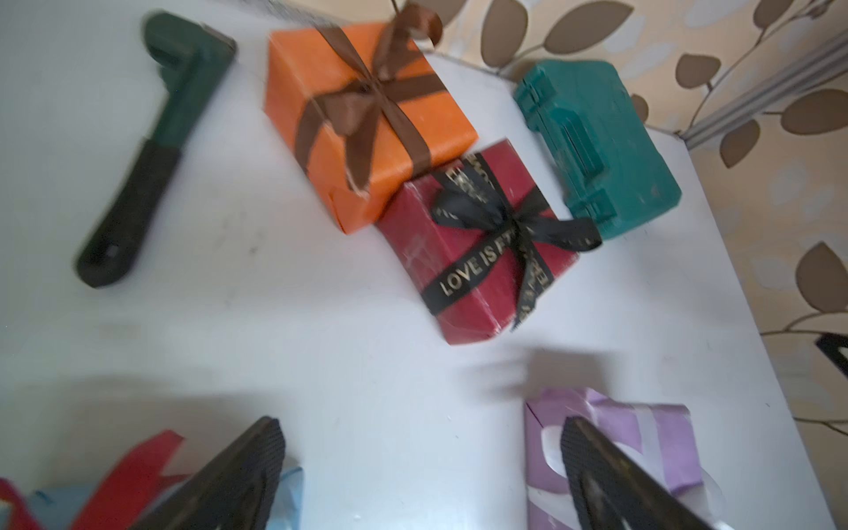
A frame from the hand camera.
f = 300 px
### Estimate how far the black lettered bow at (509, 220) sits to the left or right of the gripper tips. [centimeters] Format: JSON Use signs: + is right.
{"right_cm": 7.2}

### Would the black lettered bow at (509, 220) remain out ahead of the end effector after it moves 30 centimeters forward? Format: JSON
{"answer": false}

